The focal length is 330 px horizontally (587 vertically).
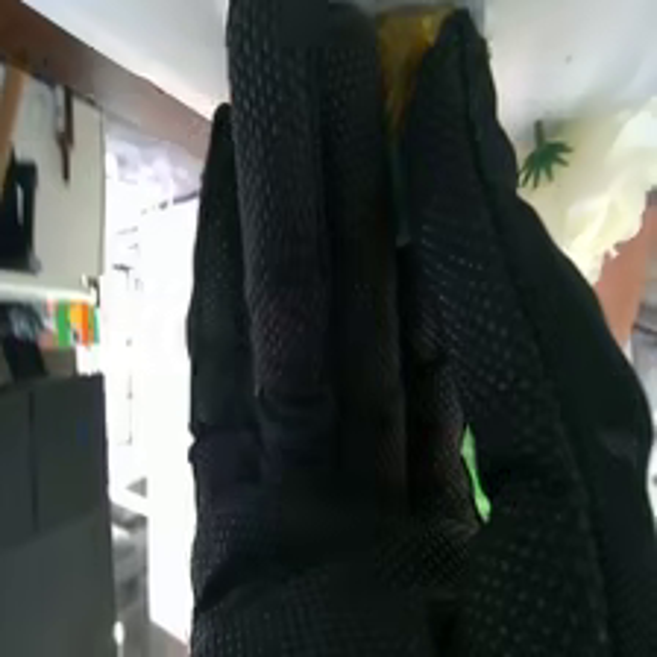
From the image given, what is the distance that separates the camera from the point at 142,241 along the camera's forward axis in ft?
6.92

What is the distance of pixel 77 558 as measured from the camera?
630 millimetres

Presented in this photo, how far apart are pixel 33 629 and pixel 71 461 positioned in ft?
0.53

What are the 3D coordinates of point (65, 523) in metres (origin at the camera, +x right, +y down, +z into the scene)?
(-0.500, 0.209, 0.618)

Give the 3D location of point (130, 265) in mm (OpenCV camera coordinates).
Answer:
(-1295, -220, 2119)

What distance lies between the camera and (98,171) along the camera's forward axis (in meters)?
1.67

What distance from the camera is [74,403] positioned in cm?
64.4

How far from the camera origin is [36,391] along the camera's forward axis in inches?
23.40

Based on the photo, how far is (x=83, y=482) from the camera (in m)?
0.65

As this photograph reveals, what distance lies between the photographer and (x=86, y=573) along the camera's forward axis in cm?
64.1

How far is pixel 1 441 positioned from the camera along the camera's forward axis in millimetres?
551

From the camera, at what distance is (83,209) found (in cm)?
159.6

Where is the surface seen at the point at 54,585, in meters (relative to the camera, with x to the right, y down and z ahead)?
(-0.504, 0.265, 0.597)
